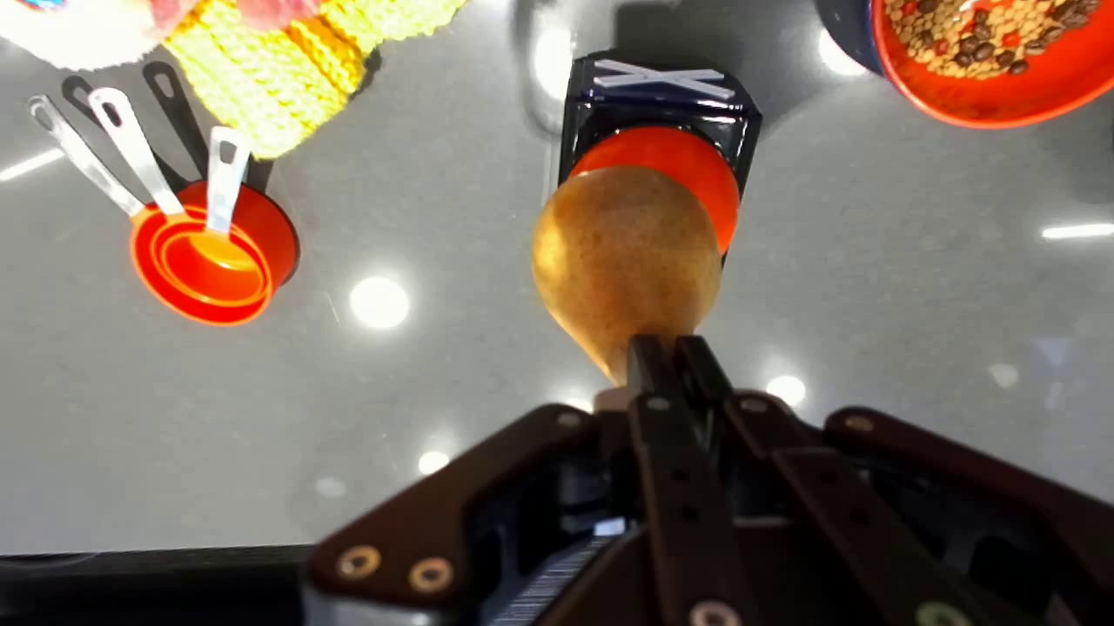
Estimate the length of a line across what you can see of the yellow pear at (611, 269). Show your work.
Actual size ≈ 5.7 cm
Edges: (552, 315), (700, 203)
Size in pixels = √((700 - 552)² + (315 - 203)²) = 186 px
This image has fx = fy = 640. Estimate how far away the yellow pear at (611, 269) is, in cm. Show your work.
Depth = focal length × actual size / size in pixels = 640 × 5.7 / 186 = 19.6 cm
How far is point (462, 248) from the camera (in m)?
0.44
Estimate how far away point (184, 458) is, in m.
0.59
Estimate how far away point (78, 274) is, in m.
0.48
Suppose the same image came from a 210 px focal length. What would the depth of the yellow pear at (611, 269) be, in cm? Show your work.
Depth = focal length × actual size / size in pixels = 210 × 5.7 / 186 = 6.4 cm
